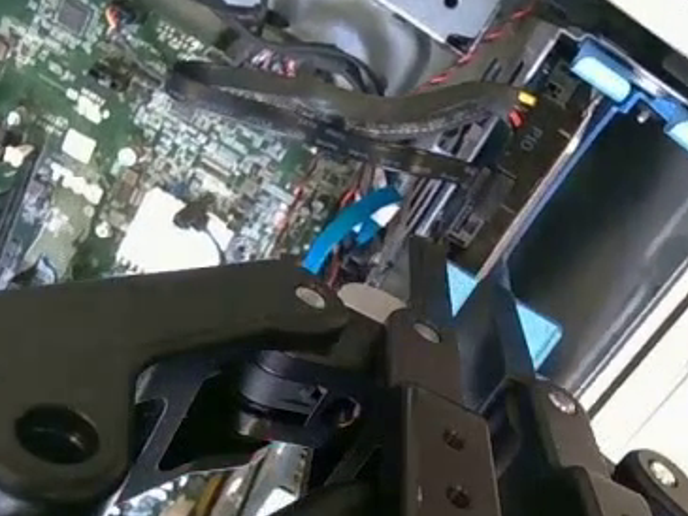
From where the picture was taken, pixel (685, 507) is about 10.5 centimeters away.
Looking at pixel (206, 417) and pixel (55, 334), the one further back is pixel (206, 417).
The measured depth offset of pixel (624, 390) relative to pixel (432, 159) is 19.3 centimeters.
